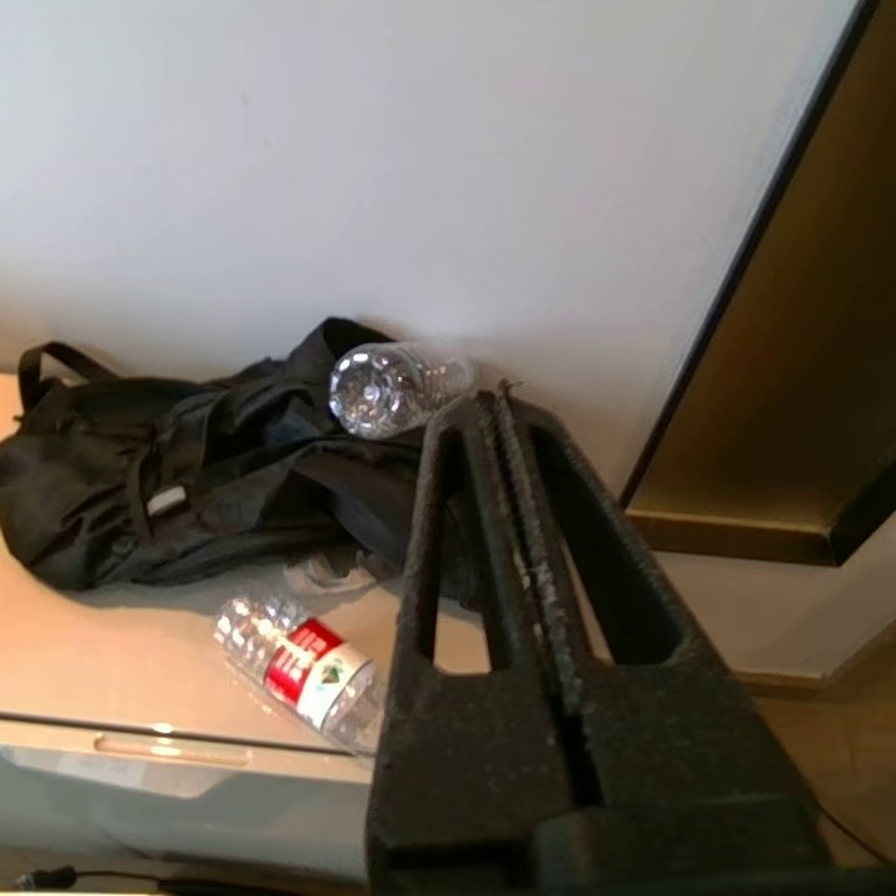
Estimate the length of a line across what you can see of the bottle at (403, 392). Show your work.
Real span ≈ 6.6 cm
Edge pixels: (403, 342), (403, 429)
Apparent span = 429 - 342 = 87 px
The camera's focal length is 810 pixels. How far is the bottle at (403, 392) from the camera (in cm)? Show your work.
Distance = focal length × real span / apparent span = 810 × 6.6 / 87 = 61.4 cm
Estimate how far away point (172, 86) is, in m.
0.571
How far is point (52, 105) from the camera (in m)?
0.593
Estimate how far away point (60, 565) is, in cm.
65.2
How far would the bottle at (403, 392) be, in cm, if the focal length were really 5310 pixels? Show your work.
Distance = focal length × real span / apparent span = 5310 × 6.6 / 87 = 402.8 cm
